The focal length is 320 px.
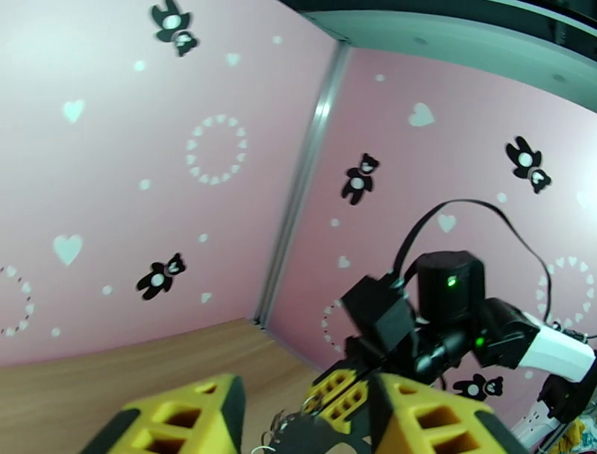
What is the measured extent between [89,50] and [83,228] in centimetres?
35.7

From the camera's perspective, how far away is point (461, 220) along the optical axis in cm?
69.6

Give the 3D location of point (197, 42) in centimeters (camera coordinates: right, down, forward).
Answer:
(-23.7, -41.5, 55.1)

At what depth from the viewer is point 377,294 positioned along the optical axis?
216mm

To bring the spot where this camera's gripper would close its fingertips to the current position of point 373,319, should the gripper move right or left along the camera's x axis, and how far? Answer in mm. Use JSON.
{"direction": "right", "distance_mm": 43}

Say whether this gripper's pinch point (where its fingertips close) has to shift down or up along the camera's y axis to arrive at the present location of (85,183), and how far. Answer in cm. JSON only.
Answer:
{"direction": "up", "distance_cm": 14.7}

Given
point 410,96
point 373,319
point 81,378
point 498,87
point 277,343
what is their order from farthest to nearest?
point 277,343
point 410,96
point 498,87
point 81,378
point 373,319

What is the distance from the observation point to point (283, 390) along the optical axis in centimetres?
72.0

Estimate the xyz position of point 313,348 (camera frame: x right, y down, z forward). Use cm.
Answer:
(2.3, 36.7, 95.9)

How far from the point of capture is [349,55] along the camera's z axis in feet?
2.873

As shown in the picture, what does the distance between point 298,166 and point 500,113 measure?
2.040 ft

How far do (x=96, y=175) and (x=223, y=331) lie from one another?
59.4cm

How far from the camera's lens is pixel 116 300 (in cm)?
61.9

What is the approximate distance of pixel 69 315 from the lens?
1.714 feet

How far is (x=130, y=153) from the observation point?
0.545 meters

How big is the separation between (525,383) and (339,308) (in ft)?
1.944

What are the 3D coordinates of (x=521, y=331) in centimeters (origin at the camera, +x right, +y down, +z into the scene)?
(22.0, 9.9, 24.7)

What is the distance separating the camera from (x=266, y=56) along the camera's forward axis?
0.711 meters

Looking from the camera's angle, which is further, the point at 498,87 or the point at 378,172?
the point at 378,172

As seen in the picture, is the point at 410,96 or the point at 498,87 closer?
the point at 498,87

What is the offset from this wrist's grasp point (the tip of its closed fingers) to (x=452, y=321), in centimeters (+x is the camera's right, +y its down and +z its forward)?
(13.7, 3.5, 17.4)

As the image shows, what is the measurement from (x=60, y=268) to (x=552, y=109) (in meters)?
1.179

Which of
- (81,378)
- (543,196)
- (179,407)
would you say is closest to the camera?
(179,407)

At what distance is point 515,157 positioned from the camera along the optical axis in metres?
0.601

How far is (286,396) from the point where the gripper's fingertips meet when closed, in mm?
709

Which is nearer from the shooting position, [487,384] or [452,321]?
[452,321]

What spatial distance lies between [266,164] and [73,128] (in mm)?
547
